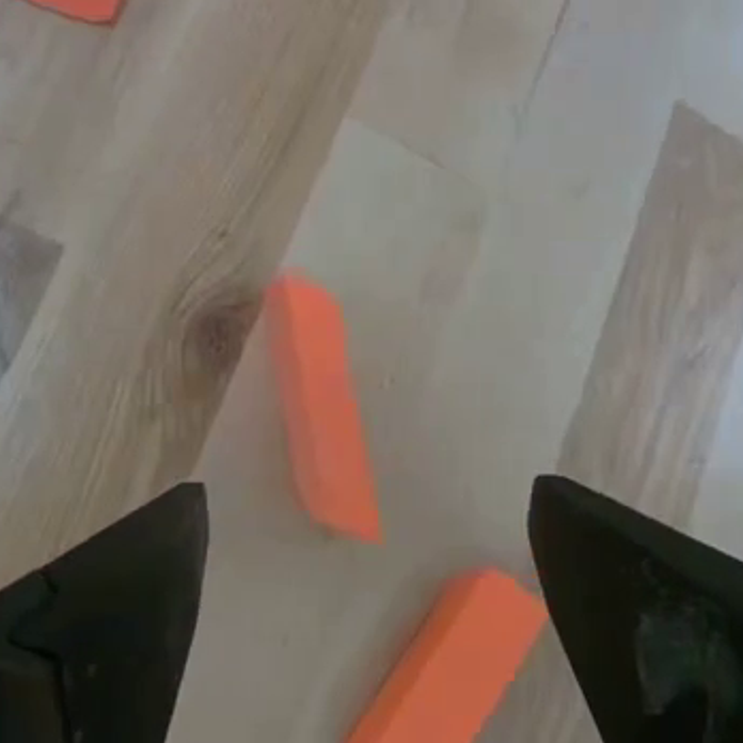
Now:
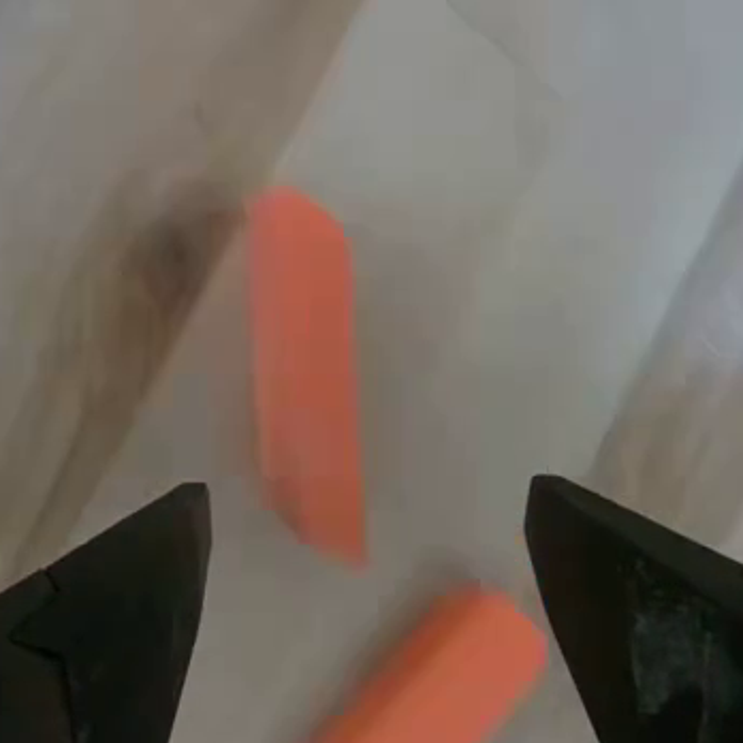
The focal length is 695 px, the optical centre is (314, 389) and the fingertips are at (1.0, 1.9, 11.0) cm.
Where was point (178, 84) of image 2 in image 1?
[209, 215]
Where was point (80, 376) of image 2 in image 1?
[157, 428]
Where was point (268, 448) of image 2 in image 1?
[298, 463]
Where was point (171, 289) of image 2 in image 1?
[218, 359]
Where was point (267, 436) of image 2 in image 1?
[297, 455]
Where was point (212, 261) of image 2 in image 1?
[245, 336]
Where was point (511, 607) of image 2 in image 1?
[509, 580]
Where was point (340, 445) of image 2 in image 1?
[351, 453]
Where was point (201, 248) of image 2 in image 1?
[236, 328]
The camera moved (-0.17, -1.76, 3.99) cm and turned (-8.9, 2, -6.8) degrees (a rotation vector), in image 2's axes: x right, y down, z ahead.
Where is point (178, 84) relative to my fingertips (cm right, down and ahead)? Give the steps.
Match in image 1: (209, 215)
Lens distortion: small
With the camera's turn undone = (209, 215) rotated by (8.9, -2, 6.8) degrees = (207, 80)
Disparity in x = 207 − 178 = 29 px
Pixels from centre = 207 − 314 = -107 px
Depth = (focal length × move right − pixels from centre × move ahead) / disparity = (695 × (-0.17) − (-107) × 3.99) / 29 = (-118.15 − (-426.93)) / 29 = 308.78 / 29 = 10.6 cm
Right of the camera = (x − centre x) × depth / focal length = (178 − 314) × 10.6 / 695 = -2.1 cm
Down from the camera = (y − centre y) × depth / focal length = (84 − 389) × 10.6 / 695 = -4.7 cm
From the fingertips = (right, down, depth) − fingertips = (-2.1, -4.7, 10.6) − (1.0, 1.9, 11.0) = (-3.1, -6.6, -0.4) cm
Between the fingers? no
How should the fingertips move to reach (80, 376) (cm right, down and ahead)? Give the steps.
Match in image 1: (157, 428)
Lens distortion: small
With the camera's turn undone = (157, 428) rotated by (8.9, -2, 6.8) degrees = (133, 299)
Disparity in y = 299 − 376 = -77 px
Pixels from centre = 299 − 389 = -90 px
Depth = (focal length × move down − pixels from centre × move ahead) / disparity = (695 × (-1.76) − (-90) × 3.99) / (-77) = (-1223.2 − (-359.1)) / (-77) = -864.1 / (-77) = 11.2 cm
Right of the camera = (x − centre x) × depth / focal length = (80 − 314) × 11.2 / 695 = -3.8 cm
Down from the camera = (y − centre y) × depth / focal length = (376 − 389) × 11.2 / 695 = -0.2 cm
From the fingertips = (right, down, depth) − fingertips = (-3.8, -0.2, 11.2) − (1.0, 1.9, 11.0) = (-4.8, -2.1, 0.2) cm
Between the fingers? no
